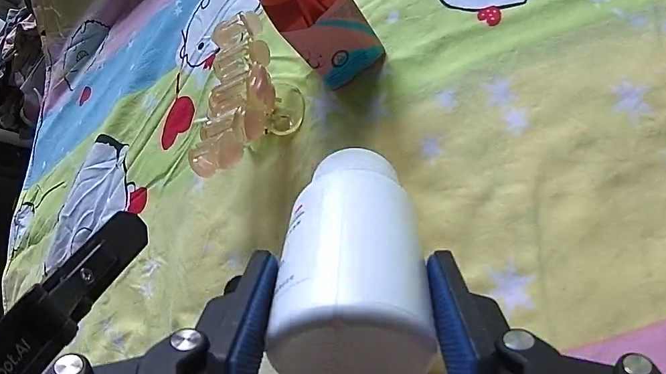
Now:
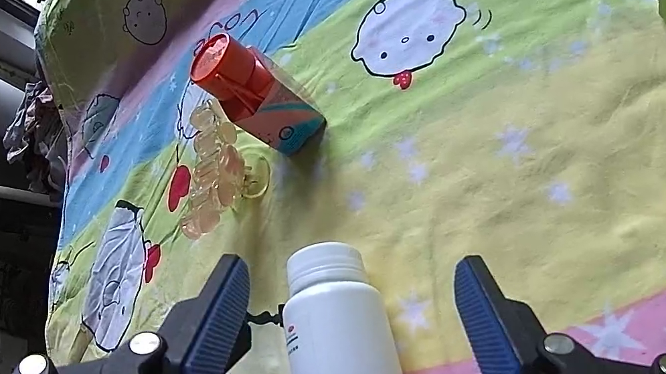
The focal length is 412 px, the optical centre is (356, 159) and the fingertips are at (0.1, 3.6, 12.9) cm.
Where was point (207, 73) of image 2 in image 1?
out of view
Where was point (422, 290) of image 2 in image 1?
[524, 261]
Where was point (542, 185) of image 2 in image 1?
[662, 149]
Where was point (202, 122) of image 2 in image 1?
[227, 39]
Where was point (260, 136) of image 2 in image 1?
[309, 57]
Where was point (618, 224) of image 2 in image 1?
out of view
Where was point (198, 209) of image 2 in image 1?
[217, 138]
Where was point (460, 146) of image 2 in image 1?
[568, 95]
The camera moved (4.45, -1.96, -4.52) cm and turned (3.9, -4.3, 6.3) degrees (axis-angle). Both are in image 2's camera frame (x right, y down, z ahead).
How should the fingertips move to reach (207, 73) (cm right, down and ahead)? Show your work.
Match in image 1: out of view, so can't triangulate
Depth ≈ 20.7 cm
Right of the camera ≈ -8.0 cm
Down from the camera ≈ -4.6 cm
Offset = (right, down, depth) - fingertips = (-8.0, -4.6, 20.7) - (0.1, 3.6, 12.9) = (-8.1, -8.2, 7.8) cm
Between the fingers? no
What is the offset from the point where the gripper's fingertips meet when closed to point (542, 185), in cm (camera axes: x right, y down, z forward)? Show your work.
Match in image 1: (662, 149)
Lens distortion: too large to triangulate
Depth ≈ 15.7 cm
Right of the camera ≈ 7.6 cm
Down from the camera ≈ 1.1 cm
Offset = (right, down, depth) - fingertips = (7.6, 1.1, 15.7) - (0.1, 3.6, 12.9) = (7.5, -2.5, 2.8) cm
Between the fingers? no
